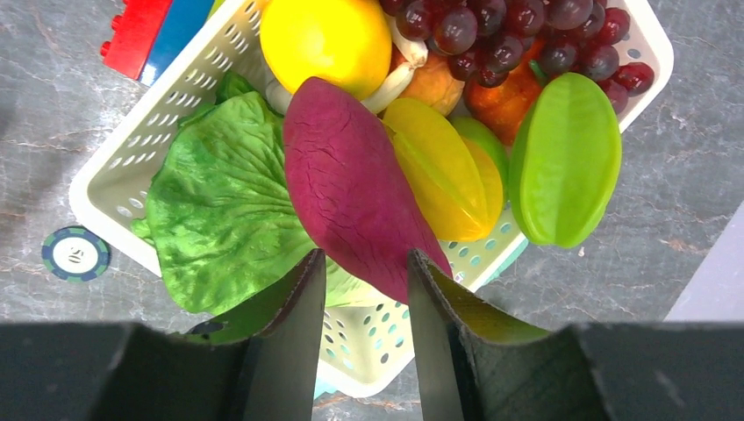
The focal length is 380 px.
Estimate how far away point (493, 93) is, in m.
0.25
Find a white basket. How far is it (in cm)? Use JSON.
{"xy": [368, 346], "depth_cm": 27.6}
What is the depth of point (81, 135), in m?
0.24
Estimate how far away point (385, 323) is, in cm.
28.1
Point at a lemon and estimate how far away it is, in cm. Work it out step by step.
Pixel: (326, 39)
Endpoints: (262, 49), (391, 49)
Span in the image = 391 - 262 = 129 px
Actual span ≈ 6.4 cm
Depth = focal length × actual span / span in the image = 380 × 6.4 / 129 = 18.9 cm
